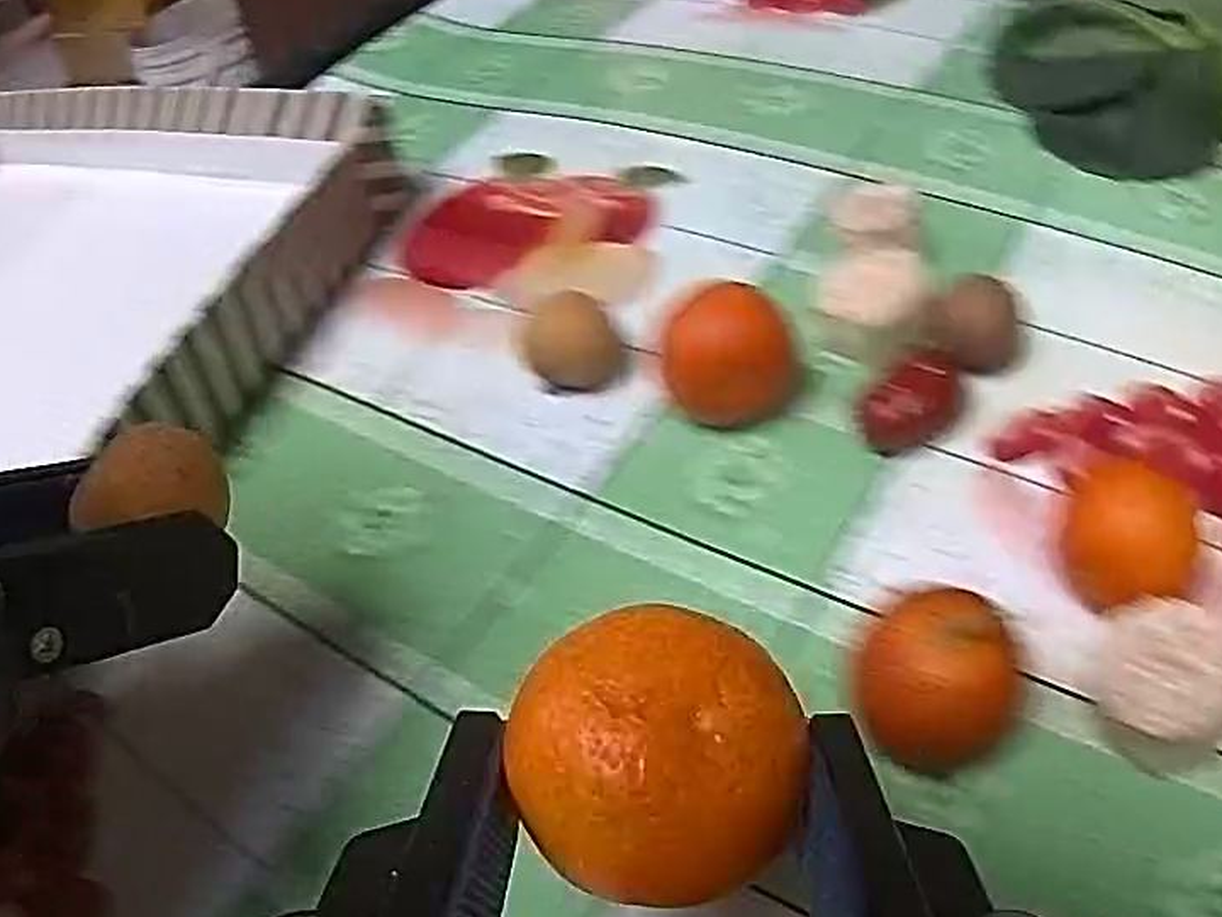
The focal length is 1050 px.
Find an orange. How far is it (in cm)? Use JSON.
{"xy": [652, 734], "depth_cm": 10.2}
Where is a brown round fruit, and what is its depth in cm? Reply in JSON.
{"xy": [153, 466], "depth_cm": 15.1}
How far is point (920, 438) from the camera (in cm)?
22.4
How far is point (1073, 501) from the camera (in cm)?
18.4
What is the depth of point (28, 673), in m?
0.117
